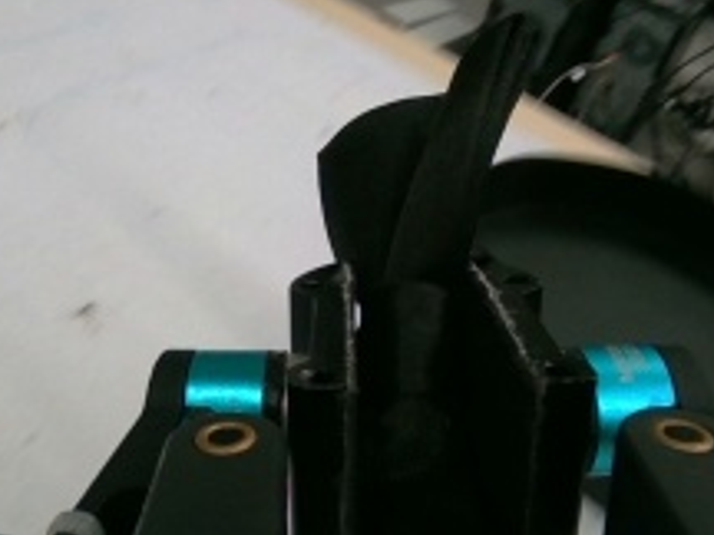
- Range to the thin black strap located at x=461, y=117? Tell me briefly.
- The range from the camera to the thin black strap located at x=461, y=117 is 10.9cm.
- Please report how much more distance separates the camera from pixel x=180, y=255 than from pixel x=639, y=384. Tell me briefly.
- Pixel x=180, y=255 sits deeper in the scene than pixel x=639, y=384, by 18.9cm.
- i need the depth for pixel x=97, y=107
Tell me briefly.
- Measured from the camera, pixel x=97, y=107 is 33.0cm away.
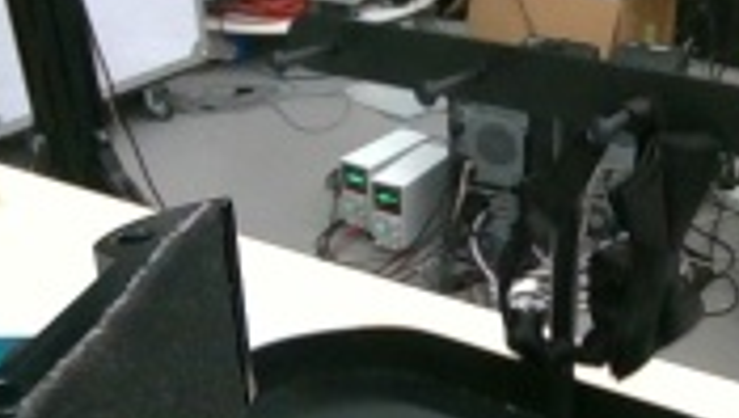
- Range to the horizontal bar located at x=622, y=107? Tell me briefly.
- The range from the camera to the horizontal bar located at x=622, y=107 is 30.1cm.
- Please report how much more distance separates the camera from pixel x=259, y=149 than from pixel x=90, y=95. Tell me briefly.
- Pixel x=259, y=149 sits deeper in the scene than pixel x=90, y=95, by 89.0cm.
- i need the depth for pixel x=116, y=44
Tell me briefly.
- Measured from the camera, pixel x=116, y=44 is 253.4cm away.
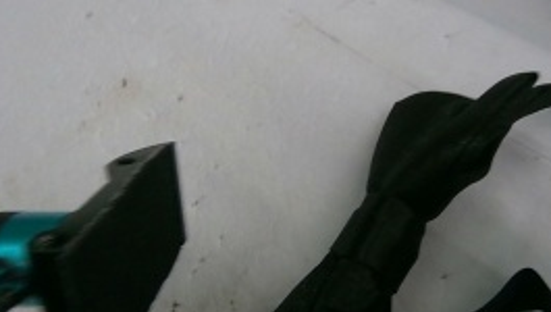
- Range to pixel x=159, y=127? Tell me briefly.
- The range from the camera to pixel x=159, y=127 is 13.9cm.
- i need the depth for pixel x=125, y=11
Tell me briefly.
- Measured from the camera, pixel x=125, y=11 is 16.6cm away.
